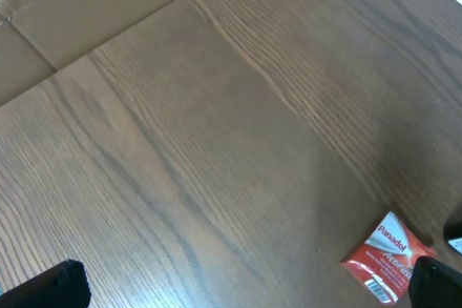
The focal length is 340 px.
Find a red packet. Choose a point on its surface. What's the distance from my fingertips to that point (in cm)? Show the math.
Where the fingertips would meet: pixel (237, 276), depth ≈ 9.5 cm
Red packet: pixel (381, 262), depth ≈ 39.5 cm
Forward = object depth - fingertip depth = 39.5 - 9.5 = 30.0 cm
Right of the fingertips ≈ 16.5 cm
Down from the fingertips ≈ 9.0 cm
Distance = √(forward² + right² + down²) = √(30.0² + 16.5² + 9.0²) = 35.4 cm
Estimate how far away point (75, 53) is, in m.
0.553
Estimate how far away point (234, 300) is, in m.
0.417
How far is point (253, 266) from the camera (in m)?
0.430
